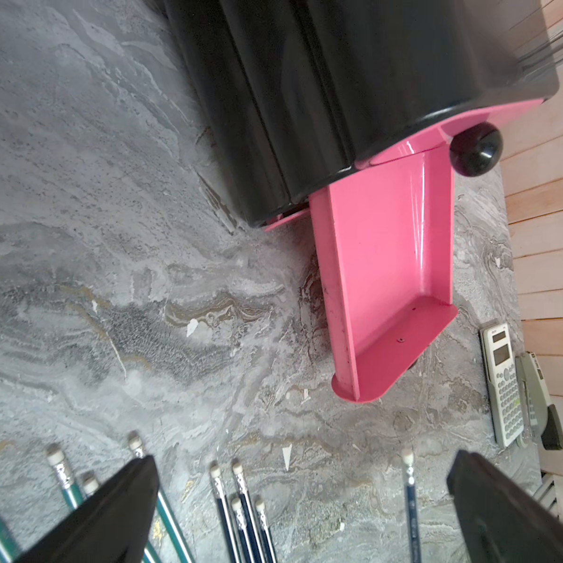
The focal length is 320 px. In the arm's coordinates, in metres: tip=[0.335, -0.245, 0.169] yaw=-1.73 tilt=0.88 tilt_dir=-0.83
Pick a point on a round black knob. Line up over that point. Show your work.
Round black knob: at (477, 145)
Where the gripper would land: (170, 400)
Offset right in the picture: about 0.126 m
Offset up in the picture: about 0.146 m
Picture right, in the arm's axes = (cos(yaw), sin(yaw)) = (cos(-1.73), sin(-1.73)) = (-0.159, -0.987)
Picture up, in the arm's axes = (-sin(yaw), cos(yaw)) = (0.987, -0.159)
Move = offset right * picture right + offset up * picture up = 0.126 * (-0.159, -0.987) + 0.146 * (0.987, -0.159) = (0.124, -0.148) m
Target = tip + move = (0.335, -0.245) + (0.124, -0.148) = (0.459, -0.393) m
Length of the move = sqrt(0.124^2 + (-0.148)^2) = 0.193 m
Lined up before moving (within 0.02 m)? 0.193 >= 0.02, so no
